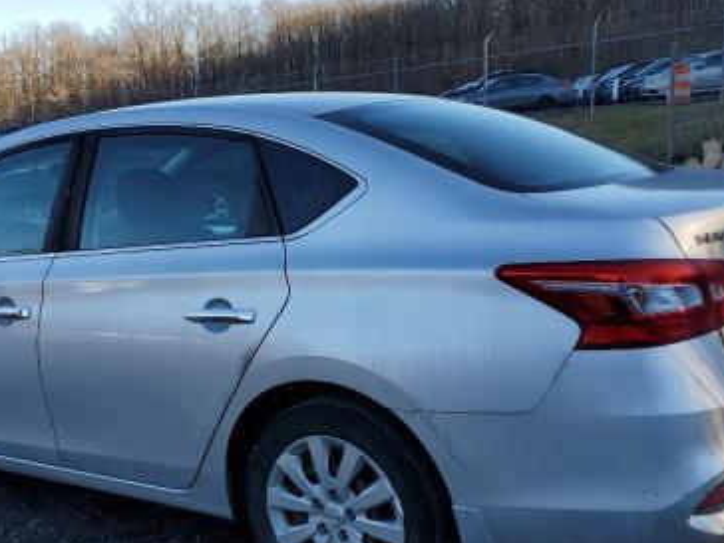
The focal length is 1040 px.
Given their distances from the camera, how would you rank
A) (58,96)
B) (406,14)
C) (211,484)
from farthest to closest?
1. (58,96)
2. (406,14)
3. (211,484)

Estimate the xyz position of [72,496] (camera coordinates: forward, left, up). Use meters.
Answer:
(4.42, 1.27, -0.99)

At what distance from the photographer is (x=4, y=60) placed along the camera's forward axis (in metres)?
75.0

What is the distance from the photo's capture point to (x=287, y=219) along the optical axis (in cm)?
325

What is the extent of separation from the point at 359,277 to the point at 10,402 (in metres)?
1.67

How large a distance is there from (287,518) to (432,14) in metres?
51.5

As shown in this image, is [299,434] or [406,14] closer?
[299,434]

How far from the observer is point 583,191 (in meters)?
3.18

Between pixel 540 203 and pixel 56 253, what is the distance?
5.95 feet

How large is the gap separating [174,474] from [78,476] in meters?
0.51

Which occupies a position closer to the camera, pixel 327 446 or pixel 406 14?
pixel 327 446

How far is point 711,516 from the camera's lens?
272 centimetres

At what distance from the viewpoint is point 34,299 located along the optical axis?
374cm

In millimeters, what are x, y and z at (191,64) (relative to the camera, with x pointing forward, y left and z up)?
(57609, 9443, 11421)

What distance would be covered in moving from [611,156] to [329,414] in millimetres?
1547

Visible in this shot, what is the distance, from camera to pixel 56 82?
234 feet

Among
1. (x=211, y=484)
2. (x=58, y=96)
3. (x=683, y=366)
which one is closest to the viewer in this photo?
(x=683, y=366)

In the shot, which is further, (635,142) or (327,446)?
(635,142)

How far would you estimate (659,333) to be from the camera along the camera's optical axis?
268 cm

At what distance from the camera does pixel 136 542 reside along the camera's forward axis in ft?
12.9

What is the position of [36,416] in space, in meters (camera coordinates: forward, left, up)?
(3.79, 1.23, -0.55)

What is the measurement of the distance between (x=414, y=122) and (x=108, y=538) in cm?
199

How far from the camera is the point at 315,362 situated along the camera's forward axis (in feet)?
9.85
